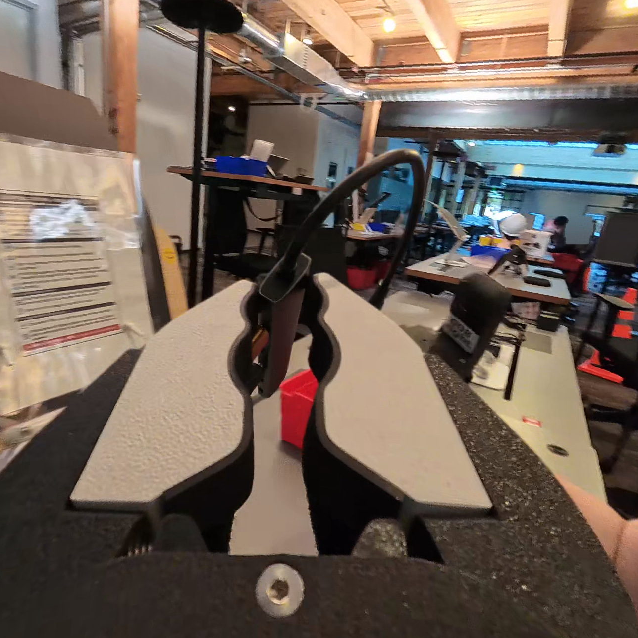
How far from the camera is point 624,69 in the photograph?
5.11 m

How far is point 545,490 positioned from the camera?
7.0 centimetres

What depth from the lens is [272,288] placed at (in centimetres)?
12.6

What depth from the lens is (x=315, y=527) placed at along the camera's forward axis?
0.51 m

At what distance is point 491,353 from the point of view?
1.34m

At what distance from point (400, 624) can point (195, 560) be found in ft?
0.09

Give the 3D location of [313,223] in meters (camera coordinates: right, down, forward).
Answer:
(-0.002, -0.029, 0.122)

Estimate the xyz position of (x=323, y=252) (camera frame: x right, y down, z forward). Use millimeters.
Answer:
(9, -314, 1888)

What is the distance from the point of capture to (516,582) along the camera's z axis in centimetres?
5.8

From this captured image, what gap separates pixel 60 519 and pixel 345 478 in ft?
0.15

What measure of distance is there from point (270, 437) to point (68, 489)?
65.5 centimetres

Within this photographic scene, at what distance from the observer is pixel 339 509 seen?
0.243 feet

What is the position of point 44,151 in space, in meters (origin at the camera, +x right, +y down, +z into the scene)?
(-0.316, -0.192, 0.427)

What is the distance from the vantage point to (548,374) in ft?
4.23

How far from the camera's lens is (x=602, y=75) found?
16.341 ft
